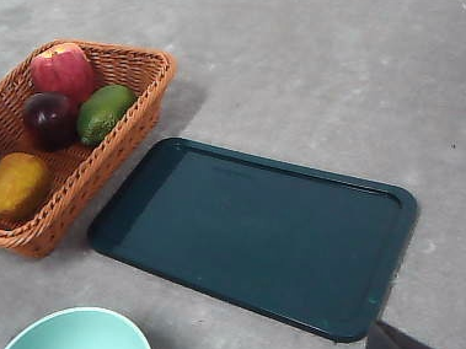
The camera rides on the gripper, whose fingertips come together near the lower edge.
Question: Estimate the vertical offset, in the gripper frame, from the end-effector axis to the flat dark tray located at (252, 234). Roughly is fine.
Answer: 13 cm down

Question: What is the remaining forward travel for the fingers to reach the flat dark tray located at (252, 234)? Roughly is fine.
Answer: 34 cm

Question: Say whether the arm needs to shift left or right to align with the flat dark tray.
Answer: right

